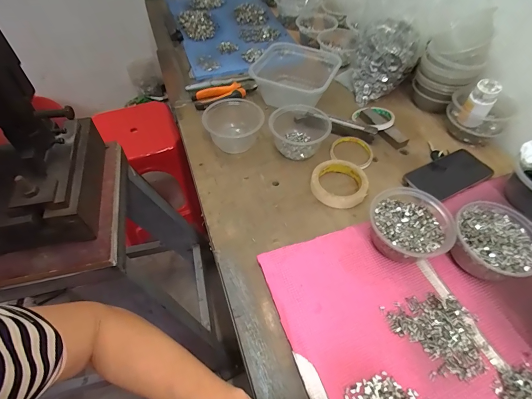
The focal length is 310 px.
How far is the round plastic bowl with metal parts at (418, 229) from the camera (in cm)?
46.2
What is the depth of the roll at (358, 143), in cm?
61.6
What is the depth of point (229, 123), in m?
0.579
